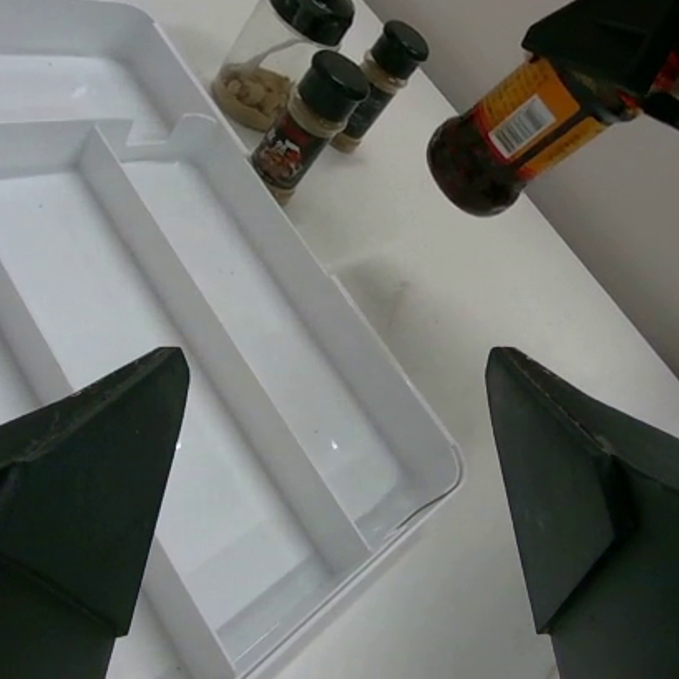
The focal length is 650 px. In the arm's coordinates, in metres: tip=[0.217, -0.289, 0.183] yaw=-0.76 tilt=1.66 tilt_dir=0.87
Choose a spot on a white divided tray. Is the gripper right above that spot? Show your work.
White divided tray: pixel (55, 214)
Going straight down, the gripper lands at: (106, 591)
Offset right in the image ≈ -0.078 m
Offset up in the image ≈ 0.170 m
Image right, in the arm's axes = (cos(yaw), sin(yaw)) = (cos(-0.76), sin(-0.76)) = (0.725, -0.689)
Image up, in the arm's axes = (-sin(yaw), cos(yaw)) = (0.689, 0.725)
Move = offset right × image right + offset up × image up = -0.078 × (0.725, -0.689) + 0.170 × (0.689, 0.725) = (0.061, 0.177) m
Target = tip + move = (0.217, -0.289) + (0.061, 0.177) = (0.278, -0.112) m
Length of the move = √(0.061² + 0.177²) = 0.187 m
Lined up (within 0.02 m)? 0.187 ≥ 0.02, so no
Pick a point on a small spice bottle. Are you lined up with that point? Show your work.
Small spice bottle: pixel (331, 88)
Going straight down, the gripper lands at: (106, 591)
Offset right in the image ≈ 0.027 m
Offset up in the image ≈ 0.260 m
Image right, in the arm's axes = (cos(yaw), sin(yaw)) = (cos(-0.76), sin(-0.76)) = (0.725, -0.689)
Image up, in the arm's axes = (-sin(yaw), cos(yaw)) = (0.689, 0.725)
Move = offset right × image right + offset up × image up = 0.027 × (0.725, -0.689) + 0.260 × (0.689, 0.725) = (0.199, 0.170) m
Target = tip + move = (0.217, -0.289) + (0.199, 0.170) = (0.416, -0.119) m
Length of the move = √(0.199² + 0.170²) = 0.262 m
Lined up (within 0.02 m)? 0.262 ≥ 0.02, so no
